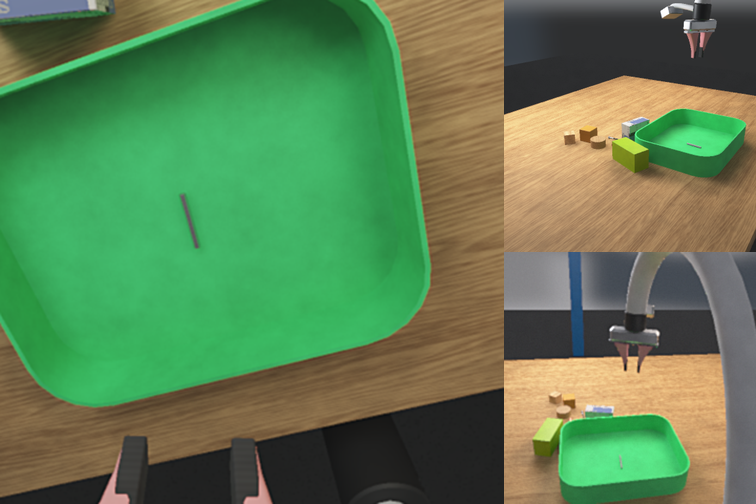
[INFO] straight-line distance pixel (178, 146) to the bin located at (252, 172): 6.1 centimeters
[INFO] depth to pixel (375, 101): 36.0 centimeters
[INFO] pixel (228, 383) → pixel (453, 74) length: 32.0 centimeters
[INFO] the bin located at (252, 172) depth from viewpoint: 37.7 centimeters
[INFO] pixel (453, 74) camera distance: 36.2 centimeters
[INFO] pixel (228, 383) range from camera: 46.4 centimeters
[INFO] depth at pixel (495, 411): 142.1 centimeters
